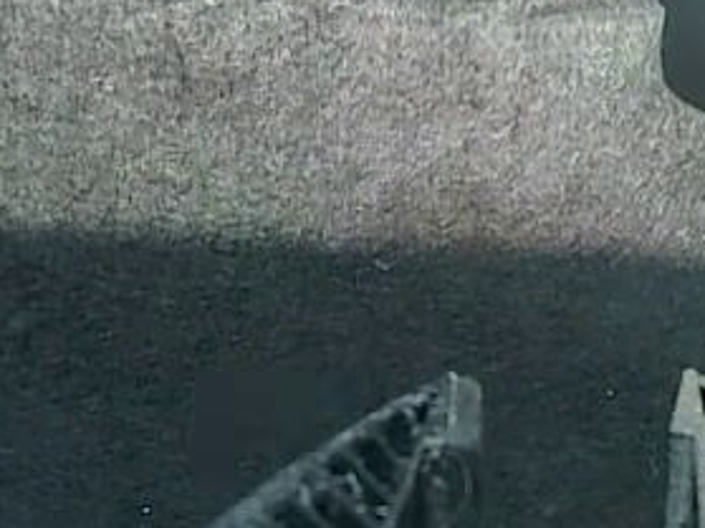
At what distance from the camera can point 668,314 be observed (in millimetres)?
274

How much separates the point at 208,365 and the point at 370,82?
7.8 centimetres

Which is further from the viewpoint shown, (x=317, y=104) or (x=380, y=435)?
(x=317, y=104)

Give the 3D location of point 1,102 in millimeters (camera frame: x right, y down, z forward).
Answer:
(-83, -39, 287)

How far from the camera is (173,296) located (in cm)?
28.3

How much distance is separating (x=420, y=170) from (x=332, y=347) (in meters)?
0.048

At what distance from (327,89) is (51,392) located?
0.097 metres

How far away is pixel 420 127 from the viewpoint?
0.279 metres

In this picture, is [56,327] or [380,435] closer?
[380,435]

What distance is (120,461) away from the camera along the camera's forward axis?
0.284 meters

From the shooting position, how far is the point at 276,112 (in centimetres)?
28.2

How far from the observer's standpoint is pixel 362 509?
11.4 cm

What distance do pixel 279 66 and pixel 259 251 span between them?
0.147 feet

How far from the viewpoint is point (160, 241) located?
28.4cm

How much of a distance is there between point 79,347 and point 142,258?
0.026 metres

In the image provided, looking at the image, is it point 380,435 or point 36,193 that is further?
point 36,193

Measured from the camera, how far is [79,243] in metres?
0.285

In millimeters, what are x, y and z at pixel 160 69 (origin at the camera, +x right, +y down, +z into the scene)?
(-46, -47, 284)

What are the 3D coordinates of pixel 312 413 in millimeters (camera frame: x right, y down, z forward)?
(-9, 36, 280)

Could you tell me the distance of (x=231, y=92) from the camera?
0.927 feet

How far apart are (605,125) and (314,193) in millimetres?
73
